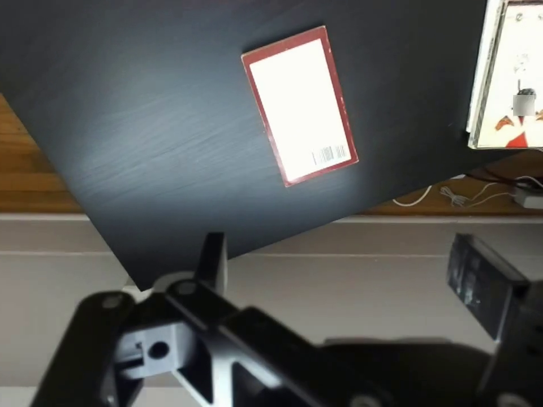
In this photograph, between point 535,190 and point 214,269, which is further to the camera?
point 535,190

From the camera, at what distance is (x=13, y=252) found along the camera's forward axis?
929 millimetres

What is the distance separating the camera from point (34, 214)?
1.06 m

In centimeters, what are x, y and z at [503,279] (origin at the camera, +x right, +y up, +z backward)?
(7.0, -2.3, -12.8)

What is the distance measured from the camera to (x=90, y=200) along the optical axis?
60.6cm

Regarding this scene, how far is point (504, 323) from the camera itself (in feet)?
0.41

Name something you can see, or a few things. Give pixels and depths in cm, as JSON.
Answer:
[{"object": "thin book", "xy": [300, 108], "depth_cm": 55.1}]

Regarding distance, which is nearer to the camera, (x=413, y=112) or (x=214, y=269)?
(x=214, y=269)

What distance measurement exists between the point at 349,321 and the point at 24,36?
0.69 m

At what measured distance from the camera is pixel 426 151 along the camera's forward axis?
58.5 centimetres

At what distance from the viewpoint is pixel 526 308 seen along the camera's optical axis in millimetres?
101

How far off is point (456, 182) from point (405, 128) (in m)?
0.59

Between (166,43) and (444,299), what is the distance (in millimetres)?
710

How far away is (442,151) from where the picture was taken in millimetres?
585

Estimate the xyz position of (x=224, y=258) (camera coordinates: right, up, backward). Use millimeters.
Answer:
(-17, -20, -147)

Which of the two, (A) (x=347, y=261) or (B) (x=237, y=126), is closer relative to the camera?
(B) (x=237, y=126)

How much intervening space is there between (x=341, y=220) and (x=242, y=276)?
33.9 cm

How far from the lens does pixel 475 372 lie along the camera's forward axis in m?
0.09
